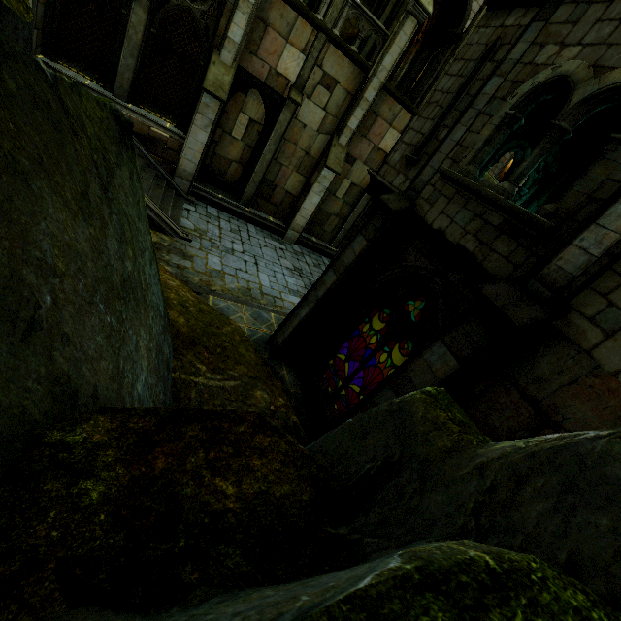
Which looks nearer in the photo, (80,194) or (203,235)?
(80,194)

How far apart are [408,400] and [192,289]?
28.4ft

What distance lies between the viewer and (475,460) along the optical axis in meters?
1.46

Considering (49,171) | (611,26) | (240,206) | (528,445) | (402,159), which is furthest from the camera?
(240,206)

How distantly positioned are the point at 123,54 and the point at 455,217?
13769 millimetres

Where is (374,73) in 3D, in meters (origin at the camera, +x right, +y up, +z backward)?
(2.84, 10.62, -13.90)

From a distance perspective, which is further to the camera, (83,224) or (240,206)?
(240,206)

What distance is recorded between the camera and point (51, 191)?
5.57 feet

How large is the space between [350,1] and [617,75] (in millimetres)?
12570

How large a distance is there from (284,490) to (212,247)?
1183 cm

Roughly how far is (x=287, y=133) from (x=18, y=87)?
15313 mm

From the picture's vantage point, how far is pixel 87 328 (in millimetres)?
1938

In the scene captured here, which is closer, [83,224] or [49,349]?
[49,349]

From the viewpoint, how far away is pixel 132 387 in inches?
105

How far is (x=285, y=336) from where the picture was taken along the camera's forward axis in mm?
8484

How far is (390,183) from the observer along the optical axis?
780 centimetres

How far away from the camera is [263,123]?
14.4 m

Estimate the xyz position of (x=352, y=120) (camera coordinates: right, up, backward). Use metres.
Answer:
(2.01, 9.05, -14.81)

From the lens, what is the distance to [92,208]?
2180mm

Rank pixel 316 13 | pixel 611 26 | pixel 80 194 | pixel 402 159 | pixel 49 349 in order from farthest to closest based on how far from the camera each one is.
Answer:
pixel 316 13 > pixel 402 159 > pixel 611 26 > pixel 80 194 > pixel 49 349

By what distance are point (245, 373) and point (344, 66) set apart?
14.3m

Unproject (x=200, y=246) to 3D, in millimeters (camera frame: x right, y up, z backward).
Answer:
(-4223, 2437, -11906)

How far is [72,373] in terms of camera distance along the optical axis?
1.72 m
